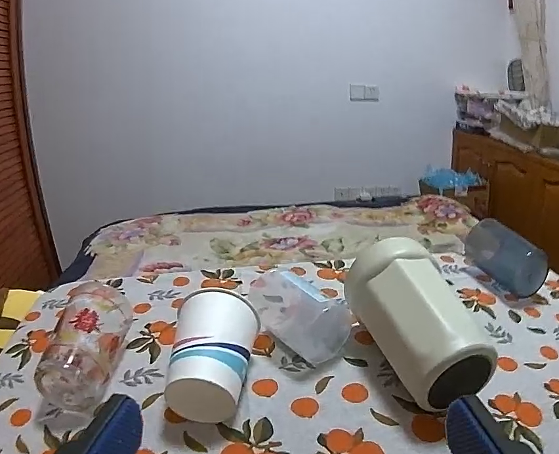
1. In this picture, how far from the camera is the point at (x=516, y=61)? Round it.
Depth: 2.0 m.
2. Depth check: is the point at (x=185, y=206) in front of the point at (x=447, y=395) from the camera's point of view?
no
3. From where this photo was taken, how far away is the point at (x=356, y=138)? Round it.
Maybe 2.2 m.
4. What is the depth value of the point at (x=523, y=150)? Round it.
The camera is 1.6 m from the point at (x=523, y=150).
